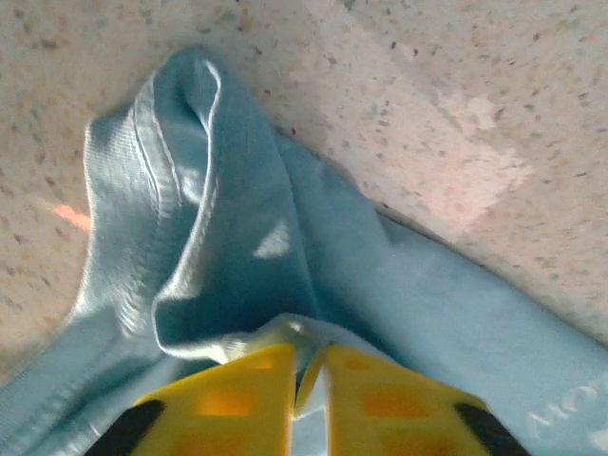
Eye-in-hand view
With col = 1 - int(2 * x / width), which index would the stitched hem at pixel (142, 181) get, column 0 or column 1?
a. column 0
b. column 1
Answer: b. column 1
After a horizontal flip of this photo, the gripper would be on which side of the stitched hem at pixel (142, 181): left or right?
a. left
b. right
Answer: a. left
